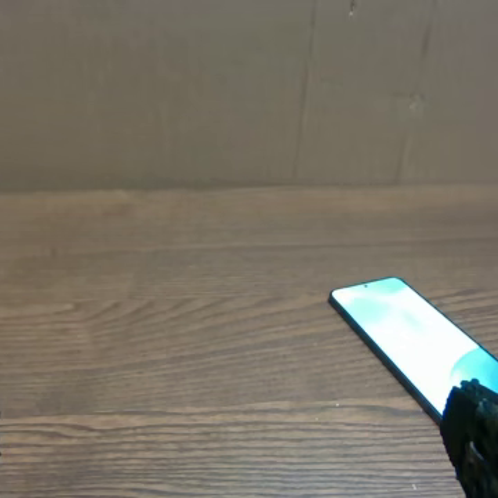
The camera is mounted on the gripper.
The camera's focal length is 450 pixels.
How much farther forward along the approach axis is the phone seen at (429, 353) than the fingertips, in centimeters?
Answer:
About 19.6 cm
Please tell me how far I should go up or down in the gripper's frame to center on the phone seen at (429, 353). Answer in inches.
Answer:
Down: 5.7 in
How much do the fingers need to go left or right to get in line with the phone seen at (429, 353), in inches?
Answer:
Right: 6.4 in
